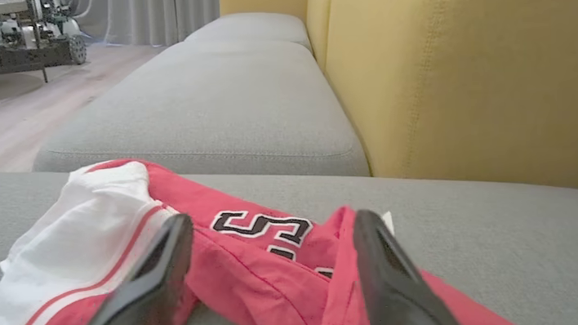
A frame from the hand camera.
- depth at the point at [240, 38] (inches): 60
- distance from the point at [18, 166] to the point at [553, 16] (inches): 58
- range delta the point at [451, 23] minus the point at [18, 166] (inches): -31
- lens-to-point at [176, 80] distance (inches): 35
